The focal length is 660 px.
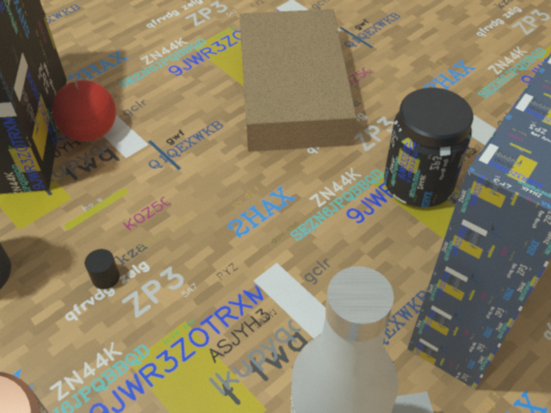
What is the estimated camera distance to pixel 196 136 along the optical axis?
680 millimetres

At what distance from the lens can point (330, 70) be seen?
68.2 cm

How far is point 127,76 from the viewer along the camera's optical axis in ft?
2.425

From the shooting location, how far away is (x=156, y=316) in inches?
21.67

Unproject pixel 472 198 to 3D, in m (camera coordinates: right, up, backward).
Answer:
(0.111, 0.005, -0.369)

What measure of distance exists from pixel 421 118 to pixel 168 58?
33.4cm

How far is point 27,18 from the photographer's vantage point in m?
0.607

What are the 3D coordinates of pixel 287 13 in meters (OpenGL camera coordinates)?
(0.013, 0.219, -0.744)

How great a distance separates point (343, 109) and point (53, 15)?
0.404 m

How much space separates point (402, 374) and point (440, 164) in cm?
18.1

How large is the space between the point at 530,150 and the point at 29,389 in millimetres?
327

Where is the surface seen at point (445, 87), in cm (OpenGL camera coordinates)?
(18.8, 13.2, -72.4)

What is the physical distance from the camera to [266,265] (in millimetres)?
581

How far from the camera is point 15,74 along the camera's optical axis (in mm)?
564

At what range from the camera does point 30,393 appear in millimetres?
397

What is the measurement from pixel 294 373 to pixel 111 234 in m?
0.293

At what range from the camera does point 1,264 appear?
56.0 centimetres
